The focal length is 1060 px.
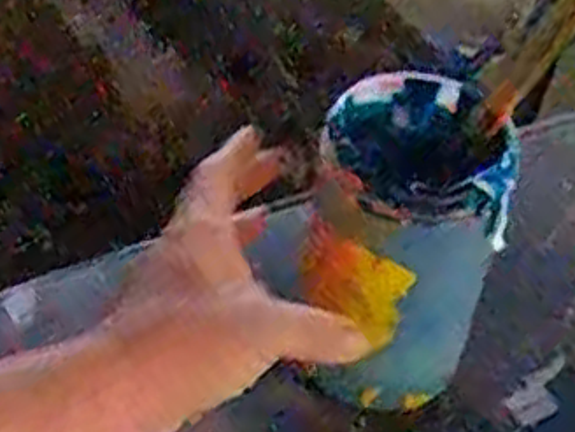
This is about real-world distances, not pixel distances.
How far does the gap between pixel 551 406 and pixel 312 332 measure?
209 millimetres

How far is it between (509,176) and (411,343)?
0.13m

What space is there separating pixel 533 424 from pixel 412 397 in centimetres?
7.3

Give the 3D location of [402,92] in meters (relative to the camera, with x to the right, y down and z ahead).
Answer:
(0.059, -0.064, 0.561)

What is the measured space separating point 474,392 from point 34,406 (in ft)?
0.92

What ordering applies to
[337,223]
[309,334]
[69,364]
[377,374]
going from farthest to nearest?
[377,374], [337,223], [309,334], [69,364]

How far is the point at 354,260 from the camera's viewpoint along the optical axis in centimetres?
54.0

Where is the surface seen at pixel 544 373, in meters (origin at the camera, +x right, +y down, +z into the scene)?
(0.151, 0.092, 0.642)

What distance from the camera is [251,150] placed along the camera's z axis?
574 mm

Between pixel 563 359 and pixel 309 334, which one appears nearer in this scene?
pixel 309 334

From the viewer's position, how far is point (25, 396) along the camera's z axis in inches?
16.92

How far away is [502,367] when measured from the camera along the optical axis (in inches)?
24.87

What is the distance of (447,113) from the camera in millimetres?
565

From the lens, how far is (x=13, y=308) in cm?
64.7

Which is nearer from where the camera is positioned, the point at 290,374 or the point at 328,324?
the point at 328,324

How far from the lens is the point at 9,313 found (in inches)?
25.45

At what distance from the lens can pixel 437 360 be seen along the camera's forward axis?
0.60 m

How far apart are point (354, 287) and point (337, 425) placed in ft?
0.32

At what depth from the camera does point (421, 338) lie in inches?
23.66

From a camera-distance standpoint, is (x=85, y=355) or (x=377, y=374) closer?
(x=85, y=355)

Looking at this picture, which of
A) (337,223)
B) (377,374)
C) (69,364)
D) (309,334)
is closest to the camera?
(69,364)

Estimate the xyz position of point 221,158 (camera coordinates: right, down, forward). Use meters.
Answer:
(-0.034, -0.030, 0.554)

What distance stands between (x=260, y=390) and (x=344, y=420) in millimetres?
54
